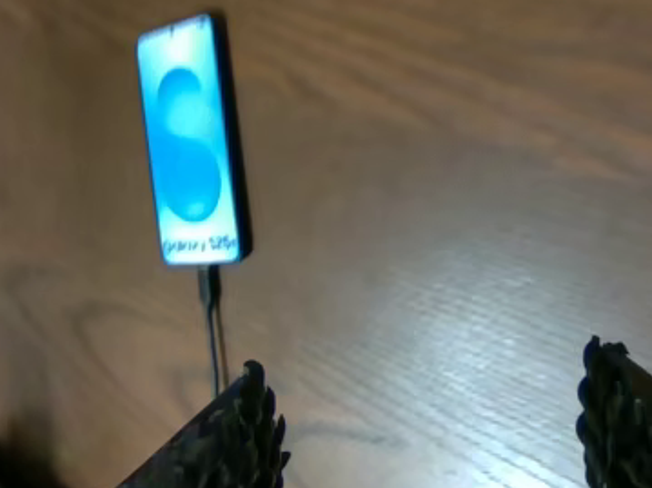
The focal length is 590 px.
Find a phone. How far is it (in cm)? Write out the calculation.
Position in the image: (182, 51)
Opposite edges: (178, 22), (208, 263)
Size in the image = sqrt((208 - 178)^2 + (263 - 22)^2) = 243 px
Physical size: about 15.7 cm
Depth = focal length * physical size / size in the image = 590 * 15.7 / 243 = 38.1 cm
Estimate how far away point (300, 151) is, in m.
0.355
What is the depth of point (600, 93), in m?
0.278
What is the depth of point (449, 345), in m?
0.322
